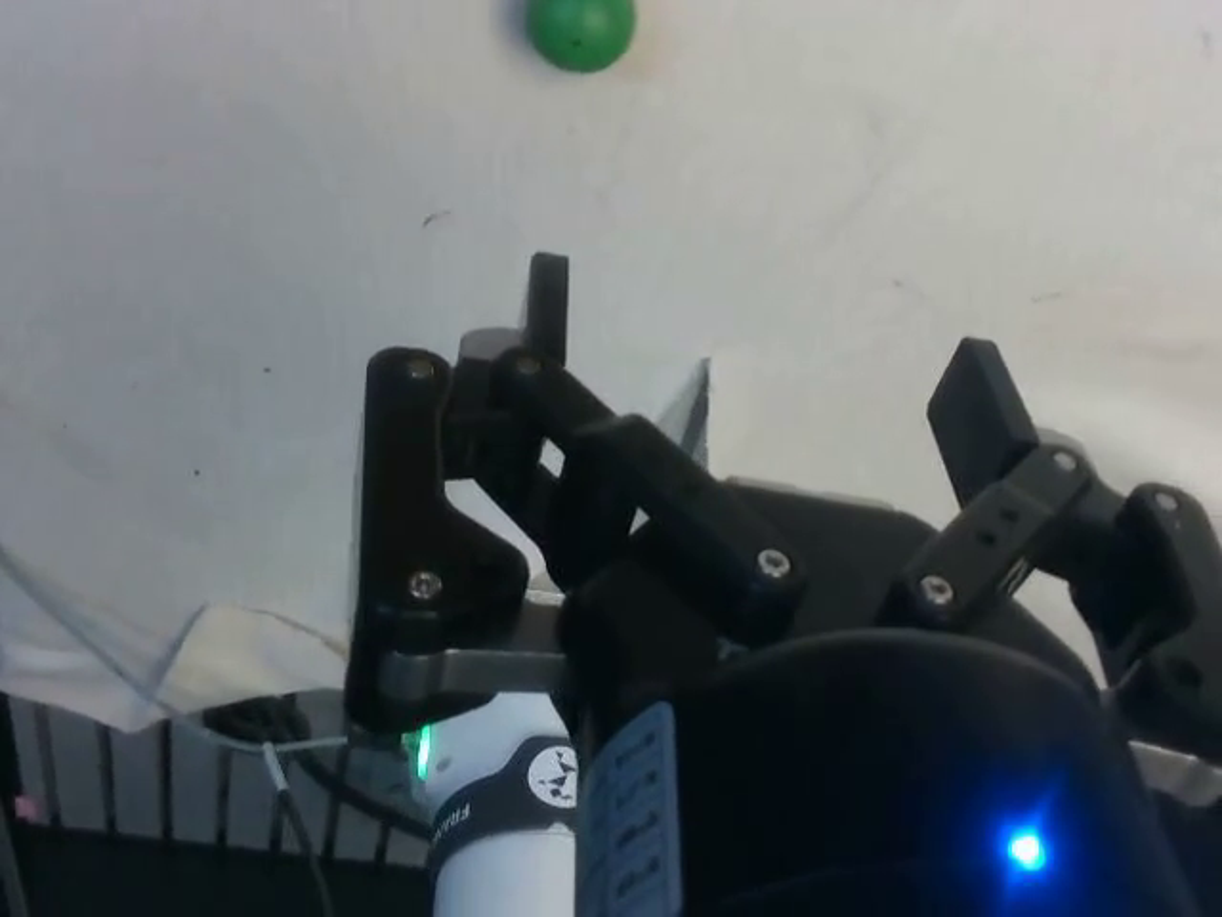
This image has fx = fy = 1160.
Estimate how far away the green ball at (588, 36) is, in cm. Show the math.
True size ≈ 4.0 cm
Endpoints: (529, 36), (631, 36)
Size in the image = 631 − 529 = 102 px
Distance = focal length × true size ÷ size in the image = 1160 × 4.0 ÷ 102 = 45.5 cm
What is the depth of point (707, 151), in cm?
52.2
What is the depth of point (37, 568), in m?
0.690
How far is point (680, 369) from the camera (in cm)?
60.0
